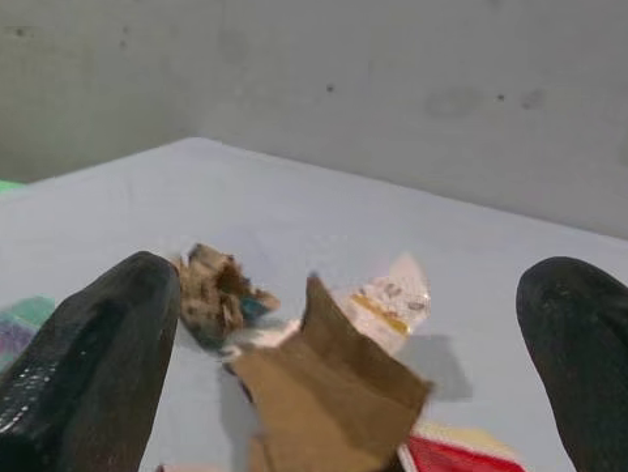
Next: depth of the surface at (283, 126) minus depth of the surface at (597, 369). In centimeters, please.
80.9
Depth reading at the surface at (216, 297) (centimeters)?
36.9
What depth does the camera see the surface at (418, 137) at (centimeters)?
86.7
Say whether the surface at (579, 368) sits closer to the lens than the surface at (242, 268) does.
yes
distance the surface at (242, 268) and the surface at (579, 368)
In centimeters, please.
40.7
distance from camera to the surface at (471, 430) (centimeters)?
32.5
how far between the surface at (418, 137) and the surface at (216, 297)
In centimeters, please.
58.7
